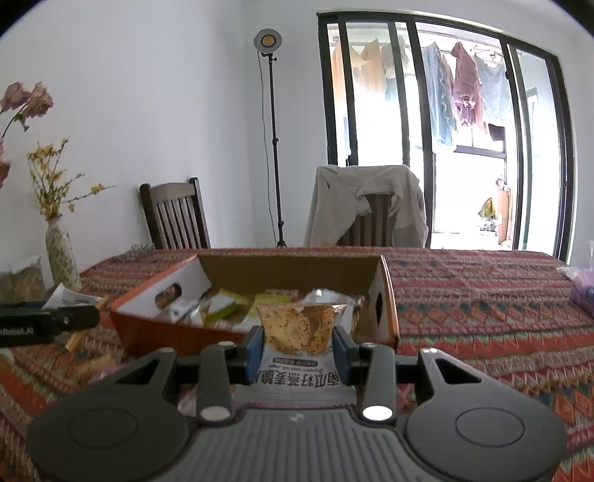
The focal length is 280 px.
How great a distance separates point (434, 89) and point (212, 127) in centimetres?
199.4

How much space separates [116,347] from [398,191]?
113.8 centimetres

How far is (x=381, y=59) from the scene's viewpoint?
1.760 meters

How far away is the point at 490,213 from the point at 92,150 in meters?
4.179

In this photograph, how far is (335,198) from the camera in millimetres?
1212

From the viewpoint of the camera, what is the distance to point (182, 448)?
0.138 feet

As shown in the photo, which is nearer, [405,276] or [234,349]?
[234,349]

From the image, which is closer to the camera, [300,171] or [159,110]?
[159,110]

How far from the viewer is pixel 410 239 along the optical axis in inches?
45.01

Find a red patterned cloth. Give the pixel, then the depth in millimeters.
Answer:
(483, 297), 394 millimeters

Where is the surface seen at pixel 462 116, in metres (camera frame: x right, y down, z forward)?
(1.893, -1.747, 2.413)

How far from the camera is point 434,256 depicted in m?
0.615

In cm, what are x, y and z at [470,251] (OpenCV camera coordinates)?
(46.1, -4.4, 63.3)

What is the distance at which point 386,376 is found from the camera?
0.073 m

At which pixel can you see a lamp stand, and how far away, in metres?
[275,148], 1.690 metres

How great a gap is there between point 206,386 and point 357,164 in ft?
6.775

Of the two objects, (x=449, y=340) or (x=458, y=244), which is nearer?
(x=449, y=340)

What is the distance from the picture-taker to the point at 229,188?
5.439ft

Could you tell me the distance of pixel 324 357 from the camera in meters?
0.116
